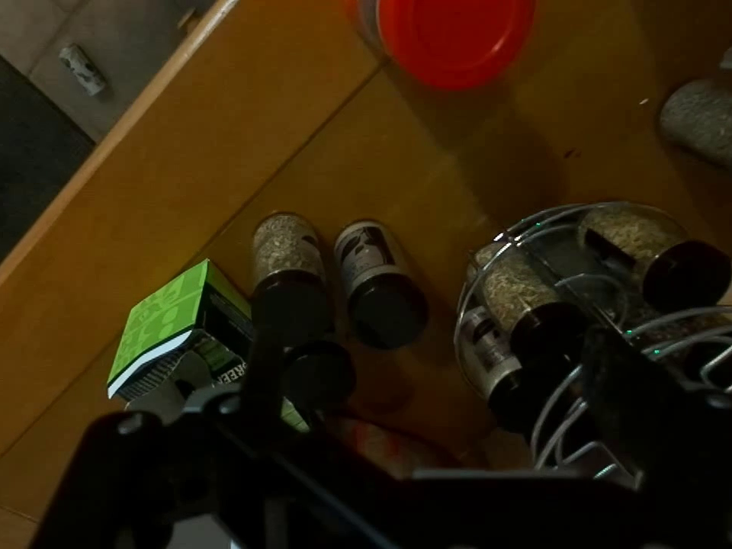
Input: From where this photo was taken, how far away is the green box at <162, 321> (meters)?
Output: 0.318 m
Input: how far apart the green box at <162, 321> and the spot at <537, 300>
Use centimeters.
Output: 21.6 cm
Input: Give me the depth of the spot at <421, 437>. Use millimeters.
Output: 485 mm
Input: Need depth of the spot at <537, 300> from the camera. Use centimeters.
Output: 32.4 cm
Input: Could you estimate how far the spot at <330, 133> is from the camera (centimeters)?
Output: 34.3 cm
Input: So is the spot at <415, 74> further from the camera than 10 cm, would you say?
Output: yes
